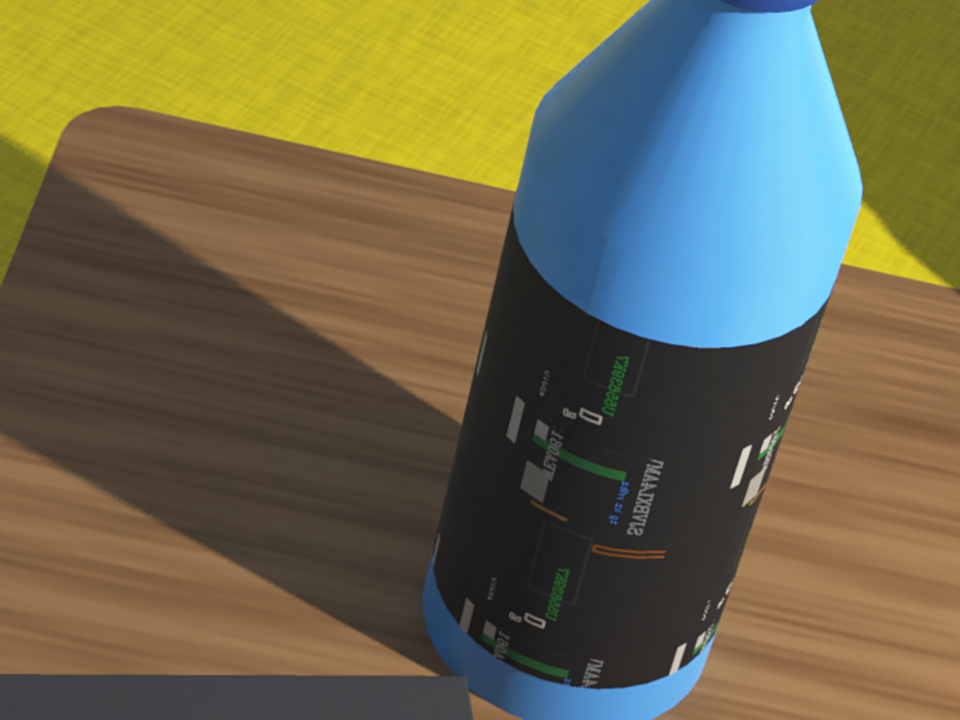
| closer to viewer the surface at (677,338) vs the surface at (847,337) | surface at (677,338) |
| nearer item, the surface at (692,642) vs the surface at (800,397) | surface at (692,642) |
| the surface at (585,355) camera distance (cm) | 58.5 |
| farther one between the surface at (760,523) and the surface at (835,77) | surface at (835,77) |
